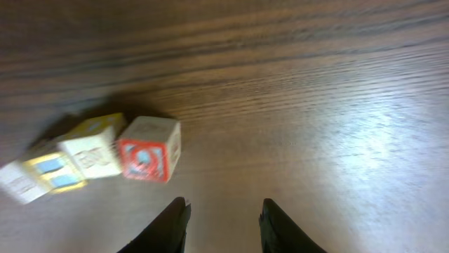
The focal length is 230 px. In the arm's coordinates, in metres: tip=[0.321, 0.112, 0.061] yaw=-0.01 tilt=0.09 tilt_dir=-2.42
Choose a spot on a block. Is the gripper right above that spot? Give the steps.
Block: pixel (149, 141)
Spot straight below the gripper: (230, 126)
Error right in the image ~ -0.047 m
Error up in the image ~ 0.004 m
Image right, in the arm's axes = (cos(yaw), sin(yaw)) = (cos(-0.01), sin(-0.01)) = (1.000, -0.010)
Image up, in the arm's axes = (-sin(yaw), cos(yaw)) = (0.010, 1.000)
Move = error right * image right + error up * image up = -0.047 * (1.000, -0.010) + 0.004 * (0.010, 1.000) = (-0.047, 0.004) m
New position = tip + move = (0.321, 0.112) + (-0.047, 0.004) = (0.274, 0.116) m
Length of the move = sqrt((-0.047)**2 + 0.004**2) = 0.047 m
Lined up (within 0.02 m)? 0.047 >= 0.02, so no
